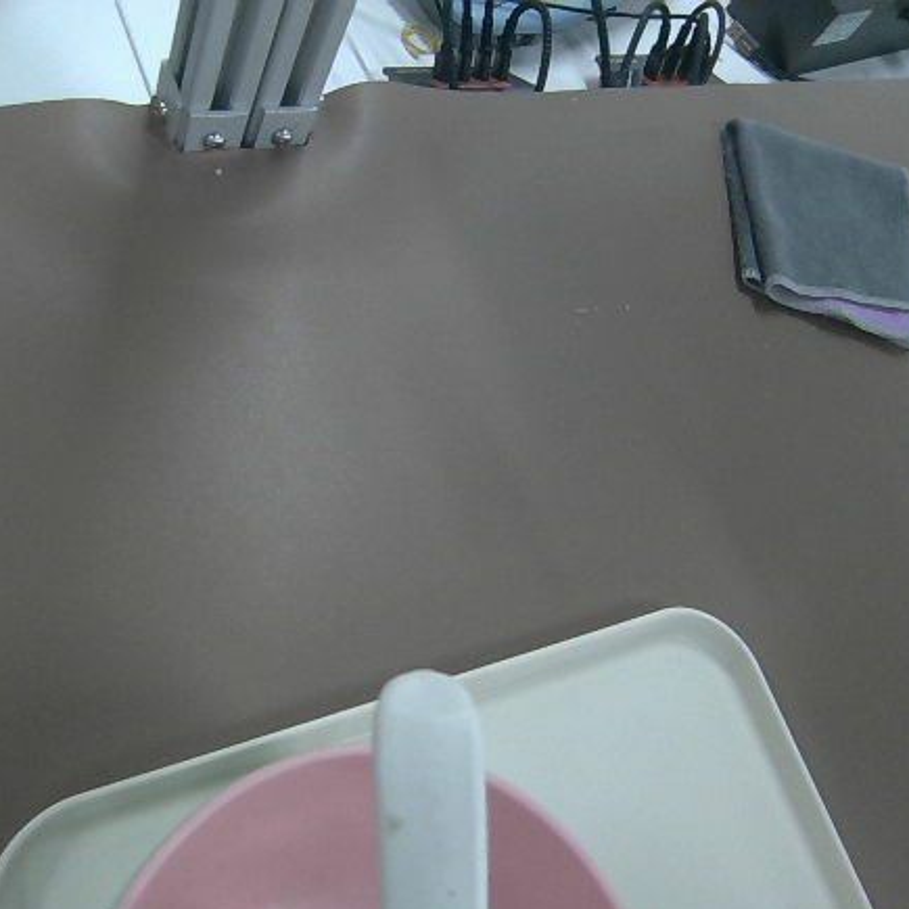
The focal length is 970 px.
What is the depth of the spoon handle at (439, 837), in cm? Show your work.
Real span ≈ 1.6 cm
Endpoints: (378, 840), (487, 835)
Apparent span = √((487 - 378)² + (840 - 835)²) = 109 px
Depth = focal length × real span / apparent span = 970 × 1.6 / 109 = 14.2 cm
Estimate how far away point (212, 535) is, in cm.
36.4
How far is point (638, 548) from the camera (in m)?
0.426
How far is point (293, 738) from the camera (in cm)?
33.8
